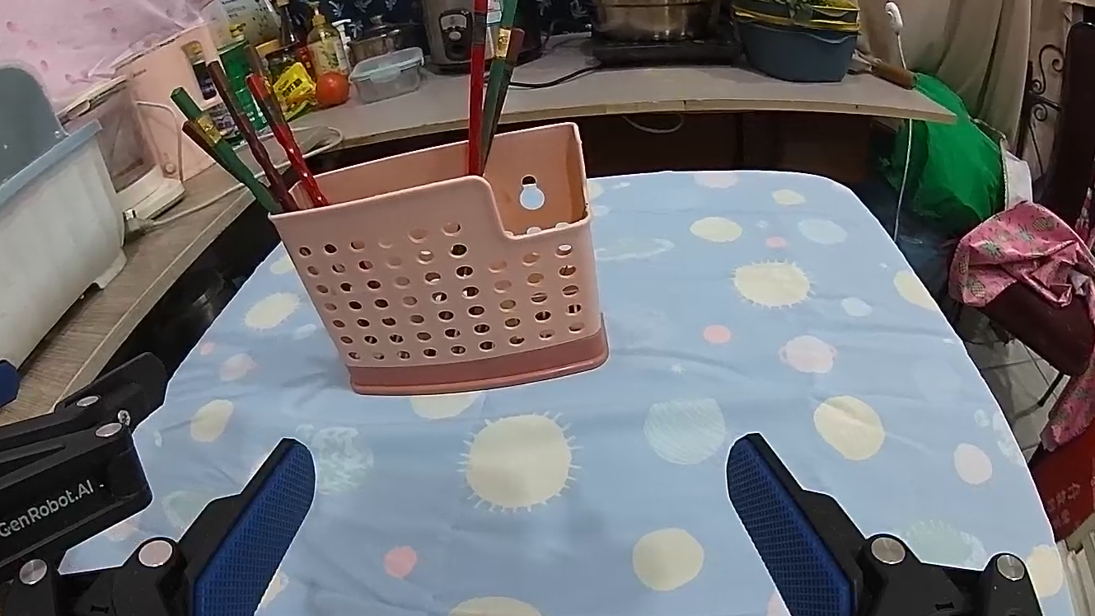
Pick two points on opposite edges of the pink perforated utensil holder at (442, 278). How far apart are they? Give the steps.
True size: about 16.0 cm
Edges: (420, 151), (465, 390)
Size in the image = sqrt((465 - 420)^2 + (390 - 151)^2) = 243 px
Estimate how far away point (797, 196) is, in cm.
46.7
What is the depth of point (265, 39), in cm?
108.5
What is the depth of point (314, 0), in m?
1.154
